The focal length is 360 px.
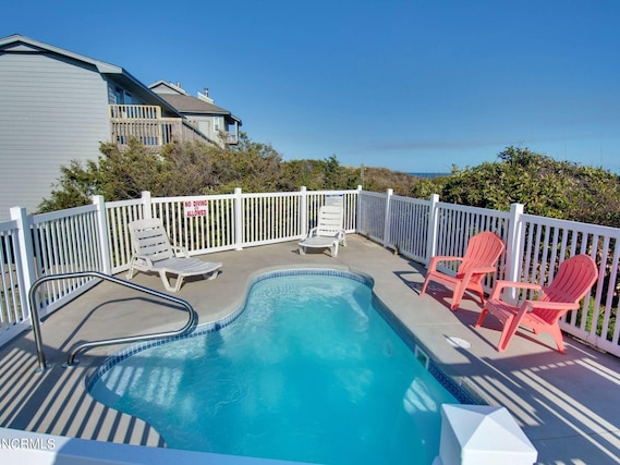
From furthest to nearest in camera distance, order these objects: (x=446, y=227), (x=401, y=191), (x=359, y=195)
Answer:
(x=401, y=191) > (x=359, y=195) > (x=446, y=227)

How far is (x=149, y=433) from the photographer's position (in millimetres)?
2255

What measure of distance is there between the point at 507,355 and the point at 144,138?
12466 mm

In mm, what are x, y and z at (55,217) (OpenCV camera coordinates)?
(-2984, -179, 4167)

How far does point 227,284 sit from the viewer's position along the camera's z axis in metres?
5.28

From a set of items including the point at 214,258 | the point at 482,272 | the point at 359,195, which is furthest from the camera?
the point at 359,195

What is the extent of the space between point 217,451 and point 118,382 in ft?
3.92

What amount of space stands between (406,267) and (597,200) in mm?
3010

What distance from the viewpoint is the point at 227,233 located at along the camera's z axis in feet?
24.3

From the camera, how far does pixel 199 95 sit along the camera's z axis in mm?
26520

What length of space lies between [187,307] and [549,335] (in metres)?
3.66

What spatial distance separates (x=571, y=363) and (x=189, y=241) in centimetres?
617

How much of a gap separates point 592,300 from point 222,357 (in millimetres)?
4441

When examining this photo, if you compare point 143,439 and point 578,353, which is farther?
point 578,353

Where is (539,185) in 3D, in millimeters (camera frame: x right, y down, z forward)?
(3681, -752, 5790)

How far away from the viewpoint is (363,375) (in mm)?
3669

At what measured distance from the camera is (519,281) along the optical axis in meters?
4.32

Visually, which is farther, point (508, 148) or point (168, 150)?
point (168, 150)

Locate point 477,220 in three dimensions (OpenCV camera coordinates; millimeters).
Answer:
(2341, -168, 5038)

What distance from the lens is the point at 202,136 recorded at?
15.5 m

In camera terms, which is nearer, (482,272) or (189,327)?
(189,327)

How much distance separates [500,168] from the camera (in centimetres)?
644

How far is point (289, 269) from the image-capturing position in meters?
6.34
